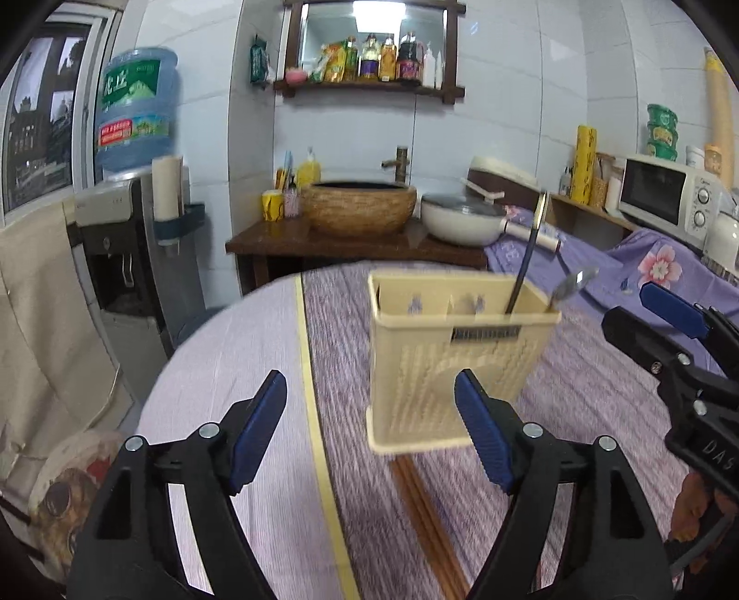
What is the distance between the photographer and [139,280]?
23.98 inches

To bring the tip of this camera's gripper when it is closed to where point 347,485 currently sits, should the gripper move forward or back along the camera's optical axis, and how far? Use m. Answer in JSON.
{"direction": "forward", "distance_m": 0.077}

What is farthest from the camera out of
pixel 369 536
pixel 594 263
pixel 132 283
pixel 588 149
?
pixel 588 149

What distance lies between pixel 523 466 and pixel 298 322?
38.7cm

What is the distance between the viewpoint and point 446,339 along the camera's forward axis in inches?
6.84

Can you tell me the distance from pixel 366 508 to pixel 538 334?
19.3 centimetres

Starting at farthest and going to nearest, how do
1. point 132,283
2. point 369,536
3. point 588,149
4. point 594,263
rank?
1. point 588,149
2. point 594,263
3. point 132,283
4. point 369,536

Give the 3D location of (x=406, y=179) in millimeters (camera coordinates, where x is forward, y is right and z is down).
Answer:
(1115, 156, -497)

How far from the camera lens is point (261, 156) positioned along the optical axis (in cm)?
94.5

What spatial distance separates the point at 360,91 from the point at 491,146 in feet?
1.981

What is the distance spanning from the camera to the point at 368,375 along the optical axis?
333 millimetres

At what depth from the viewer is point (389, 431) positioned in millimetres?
226

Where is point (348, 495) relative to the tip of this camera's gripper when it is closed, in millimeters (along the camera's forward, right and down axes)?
(68, -17, 132)

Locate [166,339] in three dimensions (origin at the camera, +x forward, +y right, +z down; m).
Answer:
(0.713, -0.629, 0.129)

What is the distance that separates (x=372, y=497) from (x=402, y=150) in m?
1.073

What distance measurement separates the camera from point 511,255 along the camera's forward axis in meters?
0.774

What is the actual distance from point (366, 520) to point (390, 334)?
0.519 ft

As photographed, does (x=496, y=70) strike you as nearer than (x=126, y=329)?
No

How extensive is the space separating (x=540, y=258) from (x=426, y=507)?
2.515ft

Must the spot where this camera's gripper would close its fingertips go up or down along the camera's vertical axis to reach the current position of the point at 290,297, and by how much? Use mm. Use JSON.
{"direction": "up", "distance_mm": 36}

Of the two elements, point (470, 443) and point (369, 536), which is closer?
point (369, 536)

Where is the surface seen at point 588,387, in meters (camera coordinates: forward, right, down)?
(0.300, 0.310, 0.127)

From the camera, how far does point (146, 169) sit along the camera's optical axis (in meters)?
0.543

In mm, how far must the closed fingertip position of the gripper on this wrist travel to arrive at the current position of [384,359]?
51

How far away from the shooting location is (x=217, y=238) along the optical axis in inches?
32.84

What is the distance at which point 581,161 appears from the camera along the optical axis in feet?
2.820
